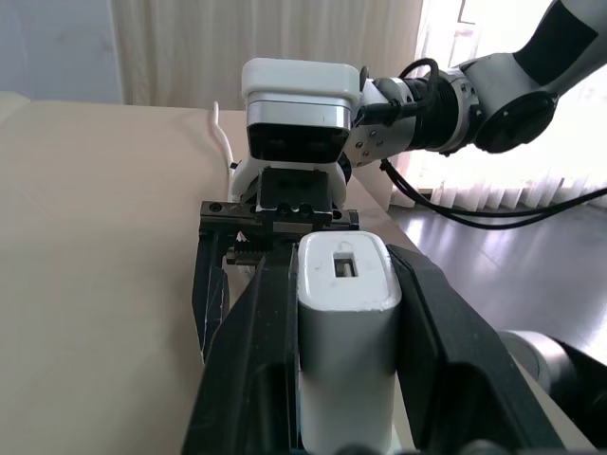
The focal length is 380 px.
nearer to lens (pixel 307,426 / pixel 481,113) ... pixel 307,426
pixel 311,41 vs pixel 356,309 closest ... pixel 356,309
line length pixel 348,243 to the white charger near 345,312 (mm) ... 24
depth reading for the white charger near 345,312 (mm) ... 74
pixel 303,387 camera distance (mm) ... 85
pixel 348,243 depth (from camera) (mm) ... 95
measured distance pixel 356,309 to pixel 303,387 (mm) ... 25
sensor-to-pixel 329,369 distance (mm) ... 80
